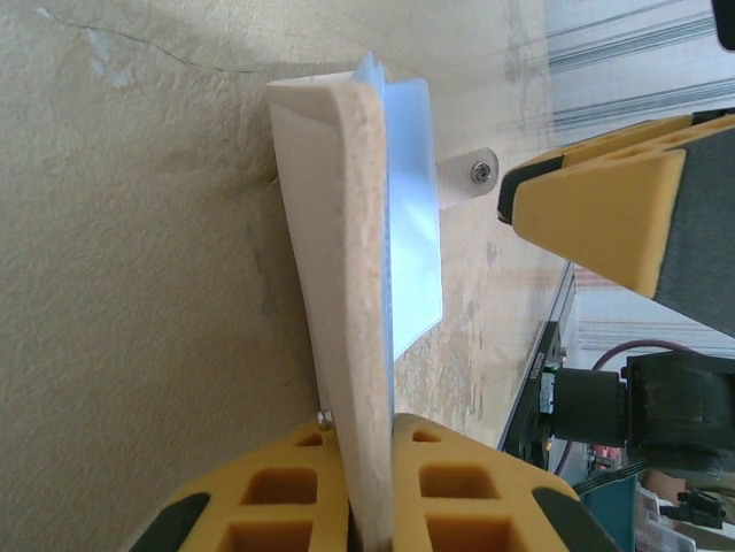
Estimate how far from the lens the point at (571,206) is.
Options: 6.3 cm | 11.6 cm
11.6 cm
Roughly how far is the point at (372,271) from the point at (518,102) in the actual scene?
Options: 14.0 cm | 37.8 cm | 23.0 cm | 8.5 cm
37.8 cm
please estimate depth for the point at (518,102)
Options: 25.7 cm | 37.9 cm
37.9 cm
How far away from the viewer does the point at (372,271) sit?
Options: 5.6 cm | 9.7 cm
5.6 cm
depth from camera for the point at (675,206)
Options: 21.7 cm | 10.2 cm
10.2 cm
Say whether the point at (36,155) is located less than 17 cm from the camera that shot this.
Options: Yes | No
Yes
